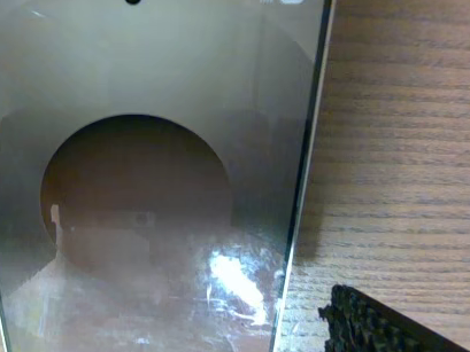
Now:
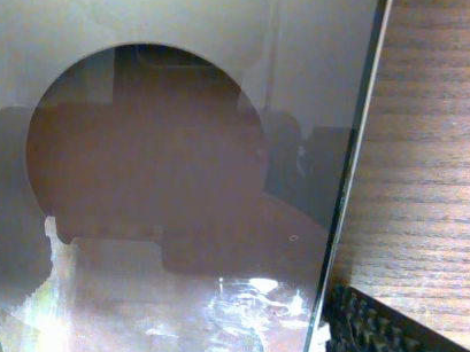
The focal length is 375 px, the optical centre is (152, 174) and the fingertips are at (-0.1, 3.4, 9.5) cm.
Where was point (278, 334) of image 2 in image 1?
[246, 341]
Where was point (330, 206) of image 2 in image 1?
[285, 235]
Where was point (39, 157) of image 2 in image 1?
[50, 200]
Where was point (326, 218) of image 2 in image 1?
[281, 245]
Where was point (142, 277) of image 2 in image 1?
[133, 292]
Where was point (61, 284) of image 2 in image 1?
[61, 301]
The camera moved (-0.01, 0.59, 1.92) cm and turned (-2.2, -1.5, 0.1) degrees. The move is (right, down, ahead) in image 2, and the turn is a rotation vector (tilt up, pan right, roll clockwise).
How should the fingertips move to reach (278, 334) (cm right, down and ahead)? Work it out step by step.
Same point in image 1: (246, 341)
Lens distortion: small
Without the rotation = (246, 341) rotated by (2.2, 1.5, -0.1) degrees = (255, 325)
Parallax in x = 255 - 278 = -23 px
Pixels from centre = 255 - 152 = 103 px
Depth = (focal length · move right - pixels from centre · move ahead) / parallax = (375 · (-0.01) - 103 · 1.92) / (-23) = (-3.75 - 197.76) / (-23) = -201.51 / (-23) = 8.8 cm
Right of the camera = (x - centre x) · depth / focal length = (278 - 152) · 8.8 / 375 = 3.0 cm
Down from the camera = (y - centre y) · depth / focal length = (334 - 174) · 8.8 / 375 = 3.8 cm
Offset = (right, down, depth) - fingertips = (3.0, 3.8, 8.8) - (-0.1, 3.4, 9.5) = (3.1, 0.4, -0.7) cm
Is that point where the fingertips would close? maybe
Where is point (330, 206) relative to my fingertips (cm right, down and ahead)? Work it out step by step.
Same point in image 1: (285, 235)
Lens distortion: small
Without the rotation = (285, 235) rotated by (2.2, 1.5, -0.1) degrees = (295, 221)
Parallax in x = 295 - 330 = -35 px
Pixels from centre = 295 - 152 = 143 px
Depth = (focal length · move right - pixels from centre · move ahead) / parallax = (375 · (-0.01) - 143 · 1.92) / (-35) = (-3.75 - 274.56) / (-35) = -278.31 / (-35) = 8.0 cm
Right of the camera = (x - centre x) · depth / focal length = (330 - 152) · 8.0 / 375 = 3.8 cm
Down from the camera = (y - centre y) · depth / focal length = (206 - 174) · 8.0 / 375 = 0.7 cm
Offset = (right, down, depth) - fingertips = (3.8, 0.7, 8.0) - (-0.1, 3.4, 9.5) = (3.9, -2.7, -1.5) cm
Is that point where the fingertips would close? no
